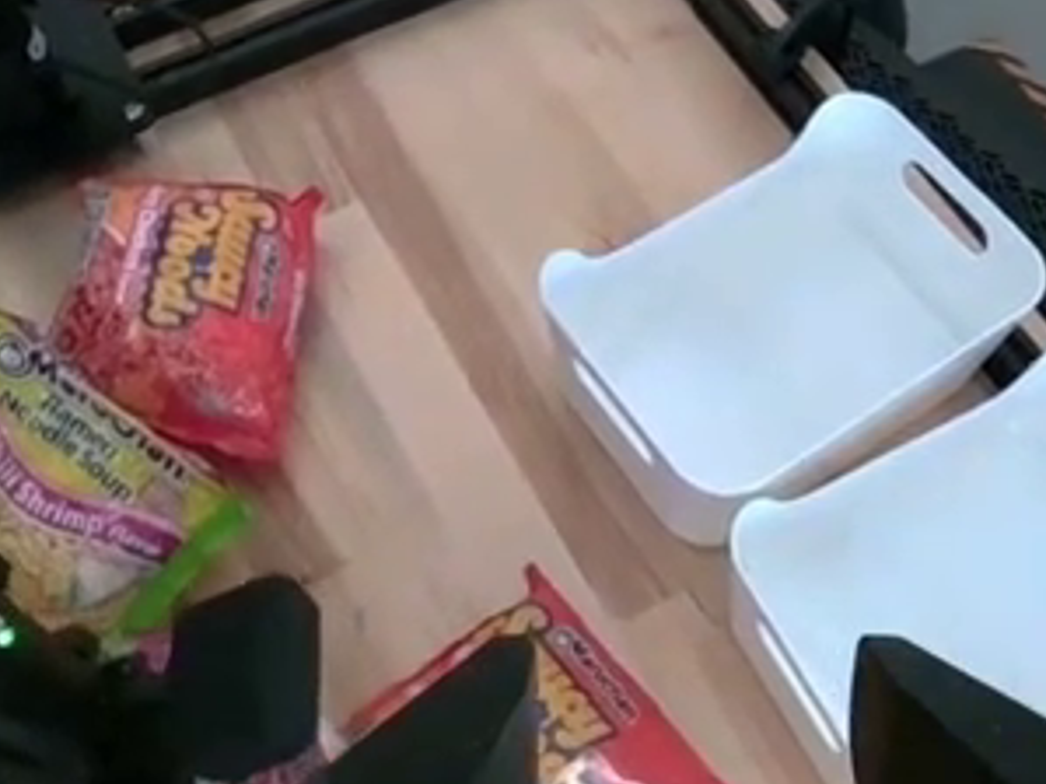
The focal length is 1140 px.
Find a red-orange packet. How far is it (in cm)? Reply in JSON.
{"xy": [180, 313], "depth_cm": 52.0}
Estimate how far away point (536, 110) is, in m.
0.630
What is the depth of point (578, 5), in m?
0.661
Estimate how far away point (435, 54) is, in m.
0.643
